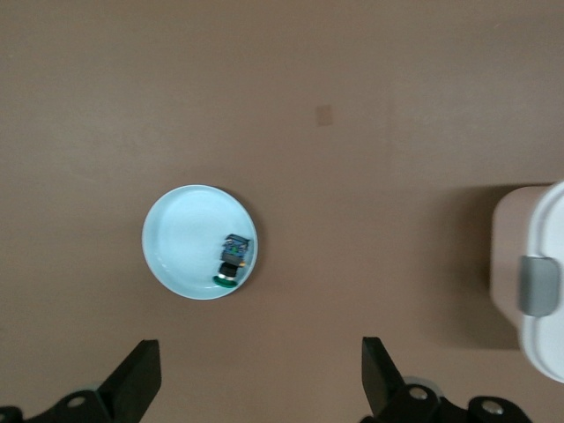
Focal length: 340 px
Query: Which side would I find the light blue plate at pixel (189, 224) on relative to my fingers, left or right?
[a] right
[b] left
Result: b
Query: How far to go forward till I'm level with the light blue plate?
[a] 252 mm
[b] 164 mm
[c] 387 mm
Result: c
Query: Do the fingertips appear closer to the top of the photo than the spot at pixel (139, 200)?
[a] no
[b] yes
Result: a
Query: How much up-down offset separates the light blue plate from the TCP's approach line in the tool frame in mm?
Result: 14 mm up.
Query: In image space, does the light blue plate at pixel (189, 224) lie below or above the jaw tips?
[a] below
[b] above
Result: b
